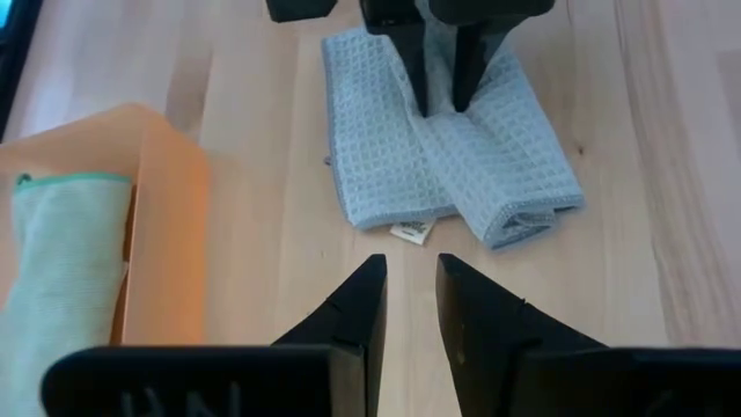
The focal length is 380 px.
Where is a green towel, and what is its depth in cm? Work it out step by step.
Pixel: (71, 209)
Opposite edges: (12, 290), (116, 300)
Size in the image = √((116 - 12)² + (300 - 290)²) = 104 px
Real size ≈ 7.6 cm
Depth = focal length × real size / size in the image = 380 × 7.6 / 104 = 27.8 cm
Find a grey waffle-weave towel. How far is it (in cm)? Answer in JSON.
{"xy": [475, 162], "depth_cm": 23.0}
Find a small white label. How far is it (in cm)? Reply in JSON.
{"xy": [412, 231], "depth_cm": 25.7}
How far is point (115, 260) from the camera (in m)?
0.30
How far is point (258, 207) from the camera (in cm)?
29.9
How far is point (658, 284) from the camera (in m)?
0.21
